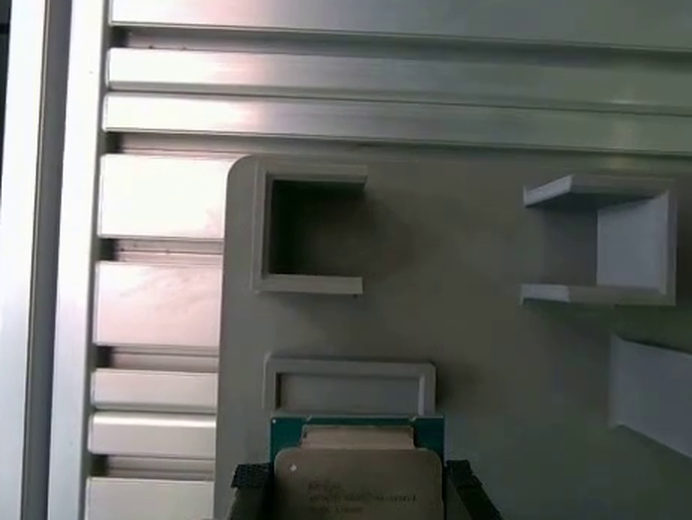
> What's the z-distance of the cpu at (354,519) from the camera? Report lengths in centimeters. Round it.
15
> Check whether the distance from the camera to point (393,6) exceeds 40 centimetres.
Nope
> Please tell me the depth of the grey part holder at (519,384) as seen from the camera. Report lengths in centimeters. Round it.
22
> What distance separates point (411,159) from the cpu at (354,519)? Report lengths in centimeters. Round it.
13
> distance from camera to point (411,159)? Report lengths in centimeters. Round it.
22
